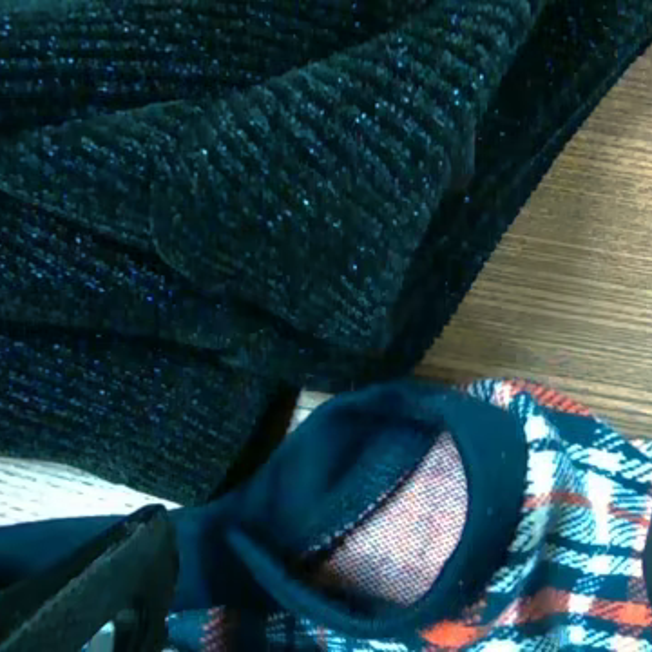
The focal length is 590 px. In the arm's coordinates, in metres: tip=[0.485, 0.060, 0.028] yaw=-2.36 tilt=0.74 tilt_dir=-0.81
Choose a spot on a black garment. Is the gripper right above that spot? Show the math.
Black garment: pixel (183, 192)
Spot straight below the gripper: (408, 526)
Error right in the image ≈ -0.031 m
Error up in the image ≈ 0.045 m
Image right, in the arm's axes = (cos(yaw), sin(yaw)) = (cos(-2.36), sin(-2.36)) = (-0.710, -0.704)
Image up, in the arm's axes = (-sin(yaw), cos(yaw)) = (0.704, -0.710)
Move = error right × image right + error up × image up = -0.031 × (-0.710, -0.704) + 0.045 × (0.704, -0.710) = (0.054, -0.010) m
New position = tip + move = (0.485, 0.060) + (0.054, -0.010) = (0.539, 0.050) m
Distance to move = √(0.054² + (-0.010)²) = 0.055 m
Lined up (within 0.02 m)? 0.055 ≥ 0.02, so no
